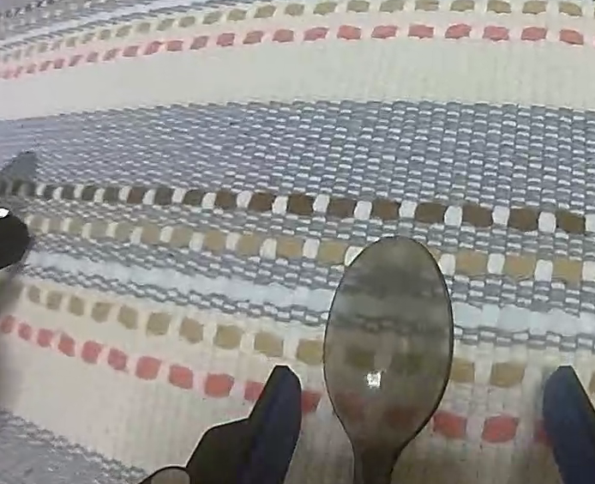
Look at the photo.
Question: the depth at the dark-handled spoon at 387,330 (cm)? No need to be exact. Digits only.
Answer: 13

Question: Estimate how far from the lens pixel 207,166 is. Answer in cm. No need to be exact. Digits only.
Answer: 18

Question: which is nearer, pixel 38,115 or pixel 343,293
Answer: pixel 343,293

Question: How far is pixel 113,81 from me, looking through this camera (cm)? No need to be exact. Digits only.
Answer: 22

